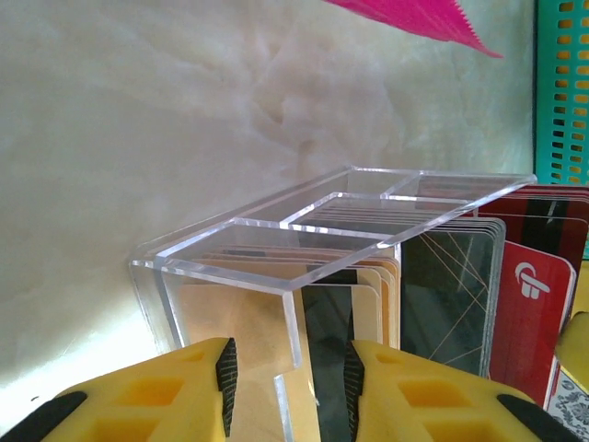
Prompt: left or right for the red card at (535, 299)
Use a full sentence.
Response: Relative to the gripper, the red card at (535, 299) is on the right.

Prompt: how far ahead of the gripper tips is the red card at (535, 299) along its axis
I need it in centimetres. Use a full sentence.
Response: The red card at (535, 299) lies ahead of the gripper tips, along the gripper axis, by 3.2 cm.

